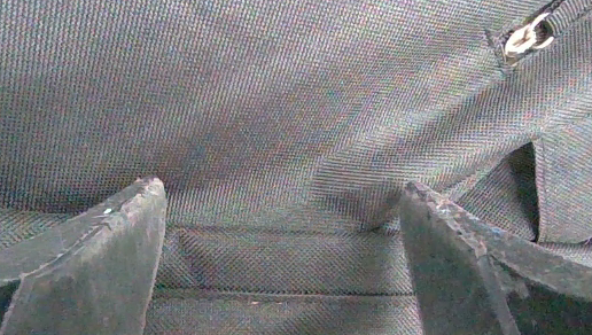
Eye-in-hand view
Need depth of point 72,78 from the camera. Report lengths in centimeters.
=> 12.0
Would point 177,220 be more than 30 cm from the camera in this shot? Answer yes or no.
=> No.
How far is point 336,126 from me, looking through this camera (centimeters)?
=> 15.2
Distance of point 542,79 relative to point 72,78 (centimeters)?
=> 14.2
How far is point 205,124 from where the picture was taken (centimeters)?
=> 13.8
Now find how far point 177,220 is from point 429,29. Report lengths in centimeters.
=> 9.4
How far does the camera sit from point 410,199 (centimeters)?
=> 13.6
